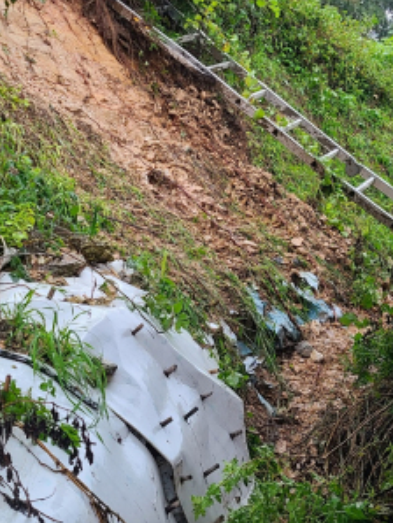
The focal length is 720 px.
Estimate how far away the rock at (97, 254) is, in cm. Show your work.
Opposite edges: (79, 250), (115, 256)
Real size ≈ 20.3 cm
Size in the image = √((115 - 79)² + (256 - 250)²) = 36 px
Depth = focal length · real size / size in the image = 720 · 20.3 / 36 = 406.0 cm
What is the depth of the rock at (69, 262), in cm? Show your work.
Opposite edges: (47, 264), (86, 264)
Real size ≈ 20.4 cm
Size in the image = 86 - 47 = 39 px
Depth = focal length · real size / size in the image = 720 · 20.4 / 39 = 376.6 cm
